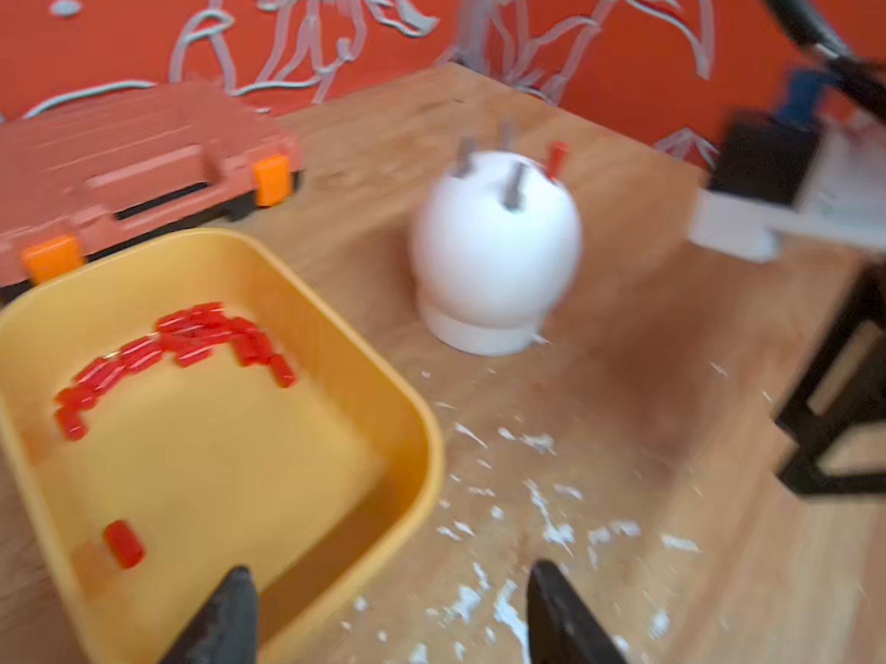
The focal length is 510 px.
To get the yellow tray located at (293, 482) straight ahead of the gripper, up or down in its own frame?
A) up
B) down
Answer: B
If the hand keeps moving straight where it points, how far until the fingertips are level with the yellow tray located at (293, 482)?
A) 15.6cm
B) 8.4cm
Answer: A
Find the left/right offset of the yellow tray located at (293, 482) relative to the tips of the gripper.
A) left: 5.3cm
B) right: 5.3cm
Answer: A
